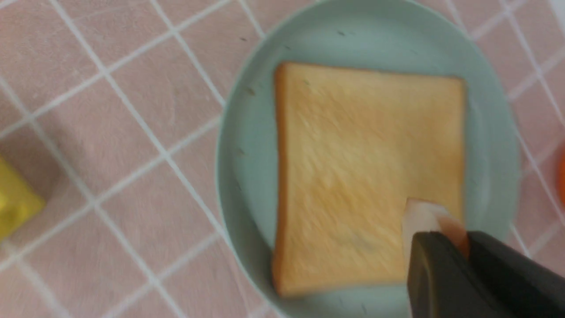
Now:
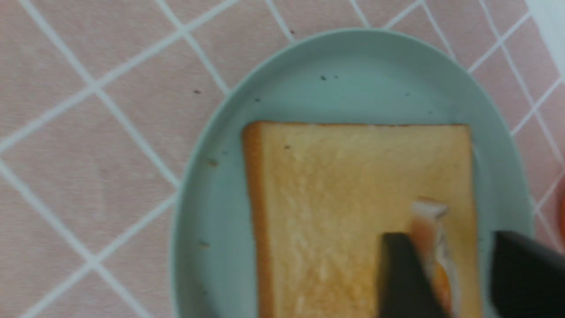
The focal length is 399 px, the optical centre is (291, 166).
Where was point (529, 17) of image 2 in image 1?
out of view
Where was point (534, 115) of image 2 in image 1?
[538, 79]
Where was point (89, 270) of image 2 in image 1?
[162, 160]
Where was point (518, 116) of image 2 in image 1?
[521, 79]
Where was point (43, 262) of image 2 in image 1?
[134, 149]
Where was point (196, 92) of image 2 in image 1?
[243, 39]
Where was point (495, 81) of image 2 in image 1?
[500, 46]
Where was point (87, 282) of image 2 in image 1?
[161, 166]
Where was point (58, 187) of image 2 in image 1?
[146, 99]
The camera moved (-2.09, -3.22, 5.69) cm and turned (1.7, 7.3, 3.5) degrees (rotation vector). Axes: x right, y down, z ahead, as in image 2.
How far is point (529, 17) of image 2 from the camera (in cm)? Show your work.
Same point in image 1: out of view, so can't triangulate
Depth ~ 27.1 cm
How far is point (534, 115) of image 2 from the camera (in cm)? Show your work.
Same point in image 1: (538, 79)
Lens distortion: small
With the camera's turn undone = (538, 79) rotated by (-1.7, -7.3, -3.5) degrees = (466, 84)
Shift in x = 466 - 534 = -68 px
Pixels from centre = 466 - 291 = 175 px
Depth = (focal length * move right - pixels from centre * move ahead) / shift = (399 * (-2.09) - 175 * 5.69) / (-68) = (-833.91 - 995.75) / (-68) = -1829.66 / (-68) = 26.9 cm
